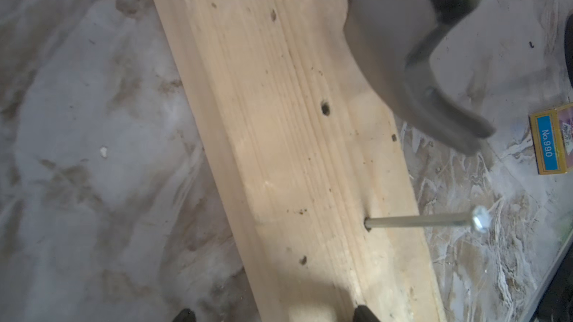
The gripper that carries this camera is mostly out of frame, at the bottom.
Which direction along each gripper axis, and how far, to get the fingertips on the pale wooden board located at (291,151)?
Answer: Right 0.3 inches, up 2.2 inches, forward 0.9 inches
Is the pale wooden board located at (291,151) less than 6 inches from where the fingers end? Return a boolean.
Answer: True
